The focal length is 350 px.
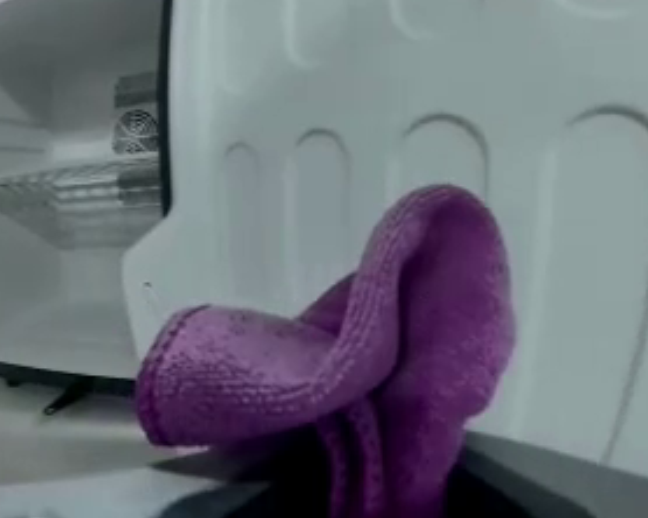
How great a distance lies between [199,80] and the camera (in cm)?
18.7

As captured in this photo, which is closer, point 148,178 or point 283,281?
point 283,281

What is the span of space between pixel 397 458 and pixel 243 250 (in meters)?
0.129

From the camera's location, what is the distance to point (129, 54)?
432 millimetres

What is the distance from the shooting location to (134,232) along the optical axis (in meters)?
0.533

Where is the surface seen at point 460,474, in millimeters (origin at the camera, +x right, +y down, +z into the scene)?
(32, 54, 75)

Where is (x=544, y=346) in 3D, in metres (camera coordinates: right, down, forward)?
(0.073, 0.030, 0.102)

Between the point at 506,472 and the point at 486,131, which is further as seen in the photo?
the point at 486,131

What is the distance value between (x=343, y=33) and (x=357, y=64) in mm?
15

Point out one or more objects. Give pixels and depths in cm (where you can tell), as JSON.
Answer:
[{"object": "liner", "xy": [630, 66], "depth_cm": 6.9}, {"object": "cloth", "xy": [353, 346]}]

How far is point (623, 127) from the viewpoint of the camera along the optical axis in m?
0.074

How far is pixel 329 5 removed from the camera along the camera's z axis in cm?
12.4

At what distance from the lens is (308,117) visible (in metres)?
0.140

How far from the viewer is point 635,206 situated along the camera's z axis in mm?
77

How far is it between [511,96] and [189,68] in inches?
6.75

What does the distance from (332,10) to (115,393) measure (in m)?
0.396

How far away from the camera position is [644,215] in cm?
7.6

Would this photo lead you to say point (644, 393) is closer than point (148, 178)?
Yes
